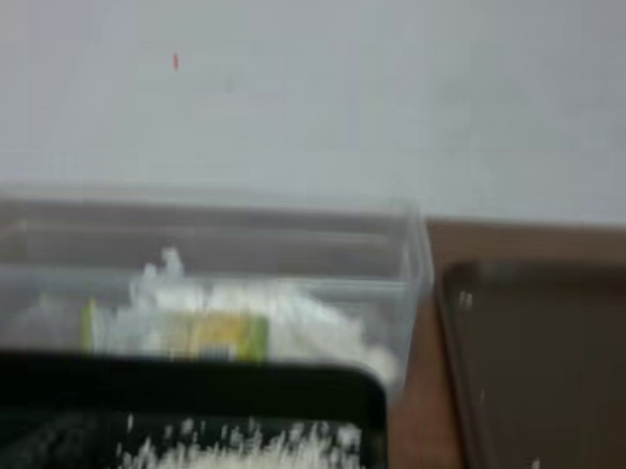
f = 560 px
* **the yellow-green wrapper at 196,333 along-axis offset from the fingertips:** 21.6 cm.
* **the yellow-green wrapper at 196,333 left or right of hand:** Left.
